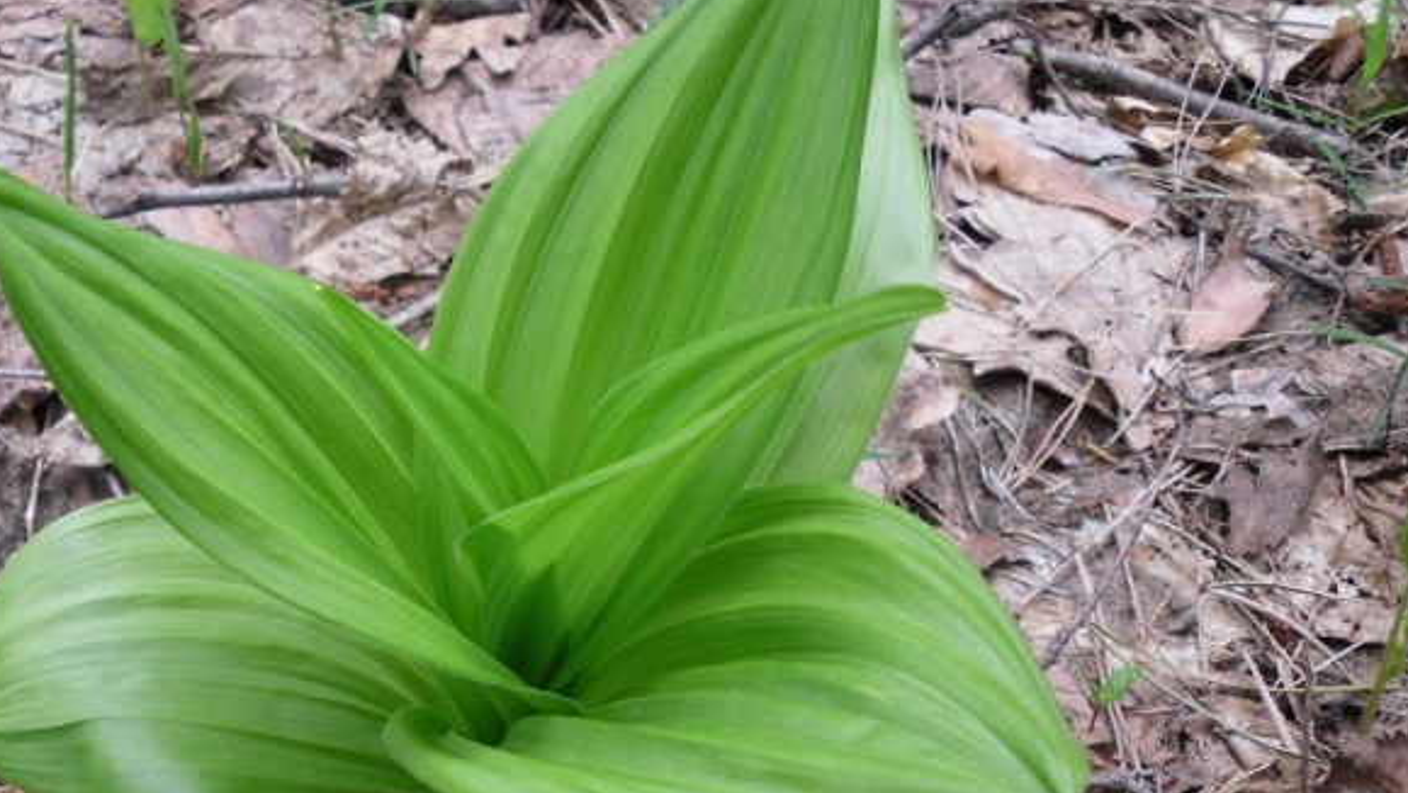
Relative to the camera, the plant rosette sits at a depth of 19 in.
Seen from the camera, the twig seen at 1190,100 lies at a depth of 33 in.
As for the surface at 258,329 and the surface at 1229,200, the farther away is the surface at 1229,200.
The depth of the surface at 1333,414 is 28 in.
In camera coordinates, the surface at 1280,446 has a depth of 27 in.
